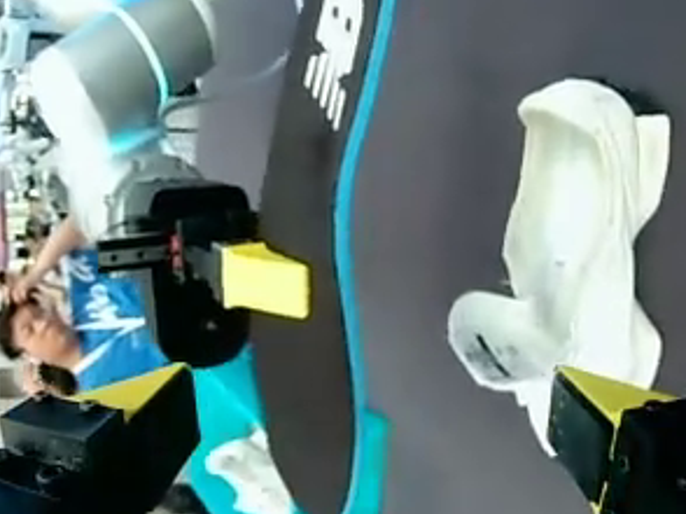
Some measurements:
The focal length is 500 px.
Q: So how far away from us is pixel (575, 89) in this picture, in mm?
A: 272 mm or so.
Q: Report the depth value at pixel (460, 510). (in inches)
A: Its depth is about 19.7 in.
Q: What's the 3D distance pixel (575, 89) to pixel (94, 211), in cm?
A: Around 35.2 cm, point to point.
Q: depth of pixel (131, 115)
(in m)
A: Somewhere near 0.367 m.
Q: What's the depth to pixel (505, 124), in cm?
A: Somewhere near 42.3 cm.
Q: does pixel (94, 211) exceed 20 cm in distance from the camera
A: Yep
